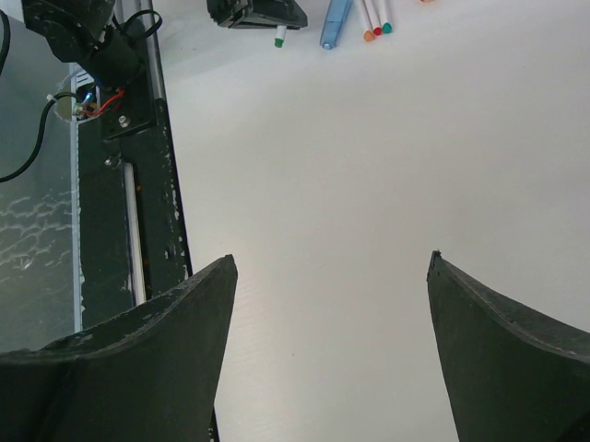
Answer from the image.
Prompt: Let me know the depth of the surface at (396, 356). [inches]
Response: Maybe 13.3 inches.

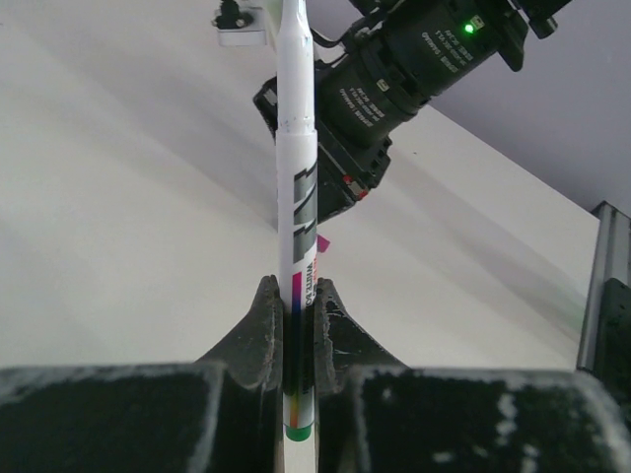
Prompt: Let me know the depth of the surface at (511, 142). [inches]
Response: Maybe 26.7 inches.

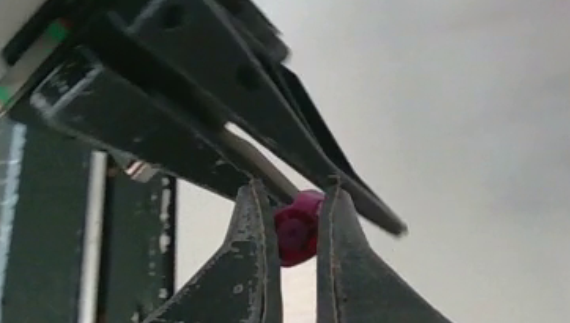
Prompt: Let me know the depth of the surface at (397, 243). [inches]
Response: Maybe 13.6 inches.

